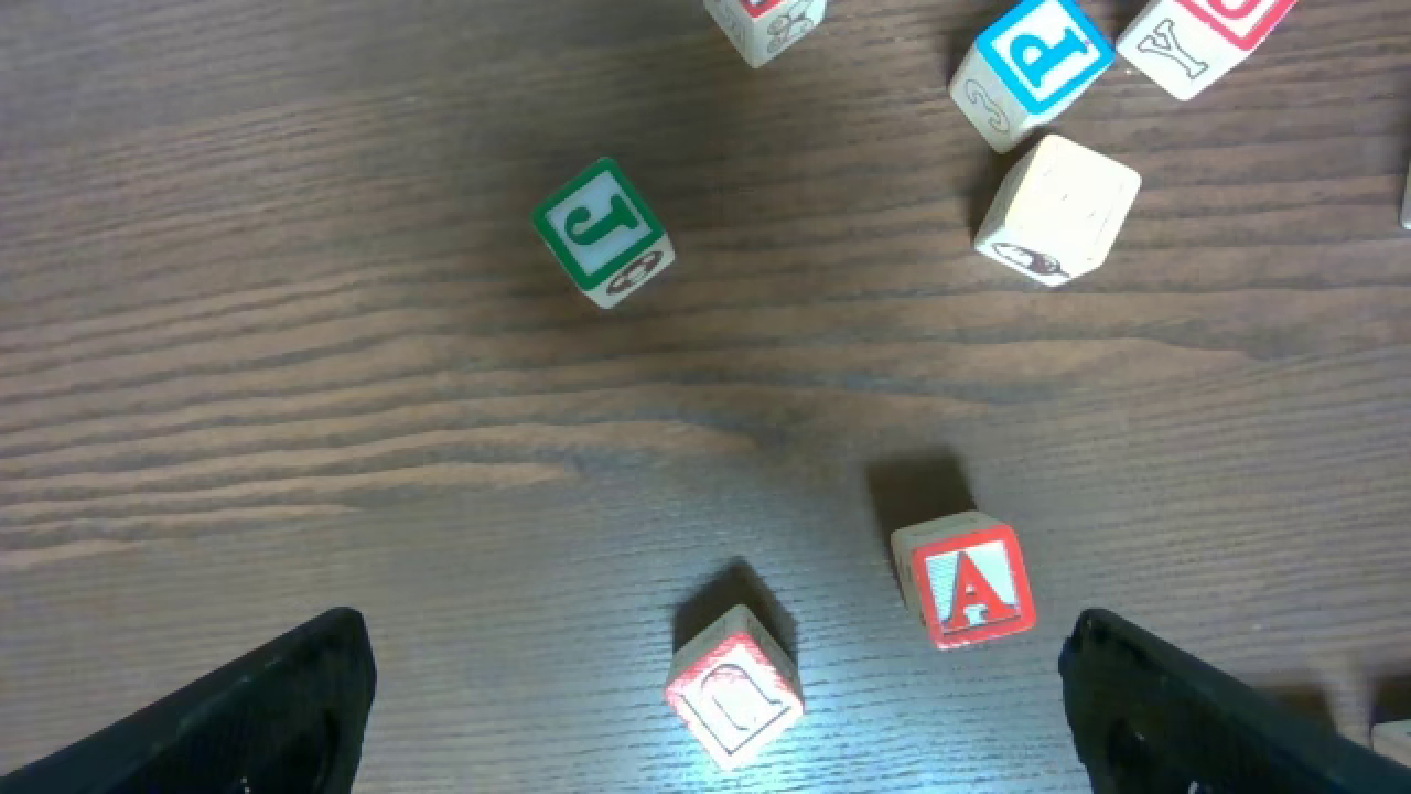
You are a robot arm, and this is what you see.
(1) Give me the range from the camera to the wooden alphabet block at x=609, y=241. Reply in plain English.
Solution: About 0.208 m.
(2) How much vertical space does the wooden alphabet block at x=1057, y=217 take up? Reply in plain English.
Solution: Its top is 0.031 m up.
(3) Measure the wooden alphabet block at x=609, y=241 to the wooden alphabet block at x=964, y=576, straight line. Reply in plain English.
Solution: Around 0.139 m, point to point.
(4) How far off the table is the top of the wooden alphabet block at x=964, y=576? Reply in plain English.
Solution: It reaches 0.031 m.
